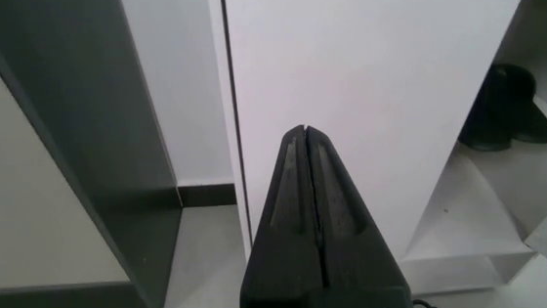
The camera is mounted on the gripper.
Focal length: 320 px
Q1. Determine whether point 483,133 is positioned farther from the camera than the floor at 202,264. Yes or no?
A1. no

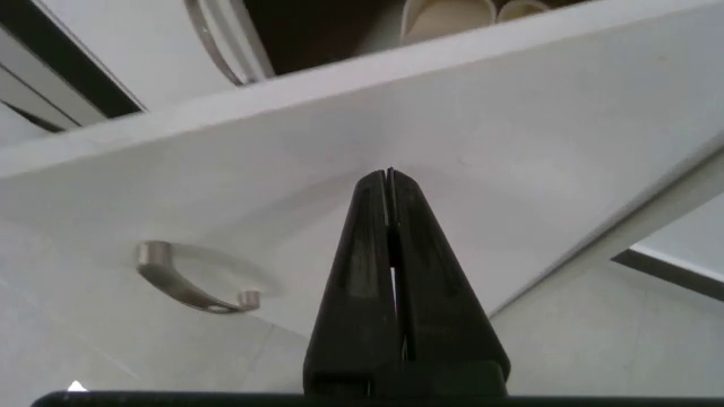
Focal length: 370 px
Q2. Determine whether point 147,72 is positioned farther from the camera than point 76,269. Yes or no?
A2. no

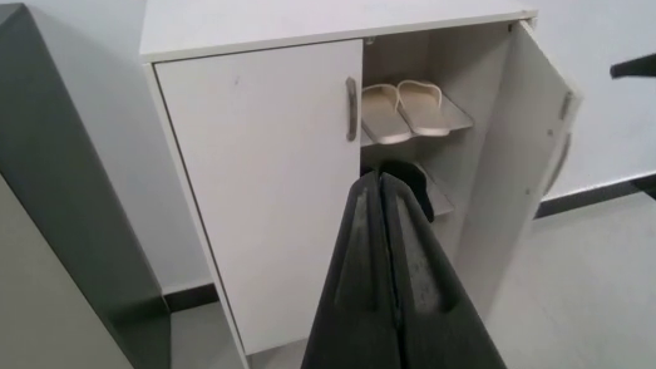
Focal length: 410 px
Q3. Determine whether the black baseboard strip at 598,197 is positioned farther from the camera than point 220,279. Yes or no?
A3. yes

